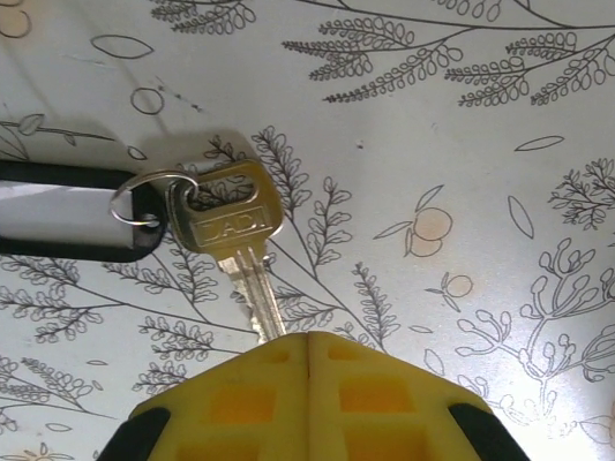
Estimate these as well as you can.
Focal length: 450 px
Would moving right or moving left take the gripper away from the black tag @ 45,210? Right
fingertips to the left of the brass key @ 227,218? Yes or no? No
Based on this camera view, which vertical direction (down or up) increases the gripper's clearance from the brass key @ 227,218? Down
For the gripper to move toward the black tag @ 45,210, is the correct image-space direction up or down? Up
